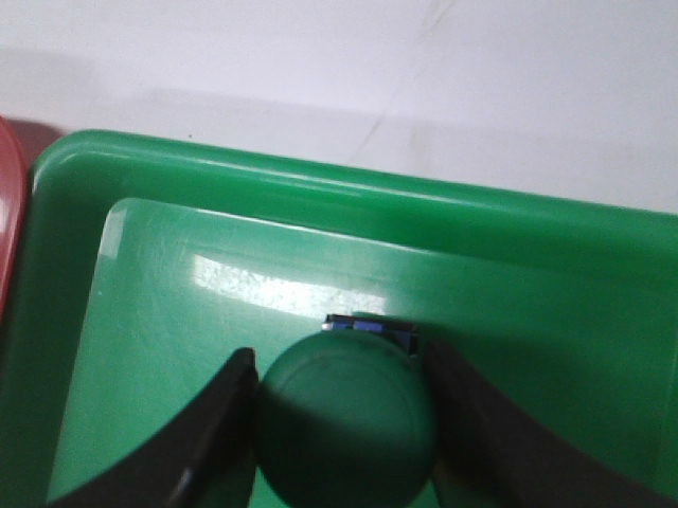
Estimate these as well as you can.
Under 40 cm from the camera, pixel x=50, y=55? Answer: Yes
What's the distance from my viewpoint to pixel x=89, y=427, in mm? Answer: Around 207 mm
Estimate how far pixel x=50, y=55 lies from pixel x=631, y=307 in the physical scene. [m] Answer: Around 0.253 m
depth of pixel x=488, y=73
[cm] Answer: Around 19.2 cm
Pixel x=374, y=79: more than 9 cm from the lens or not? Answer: Yes
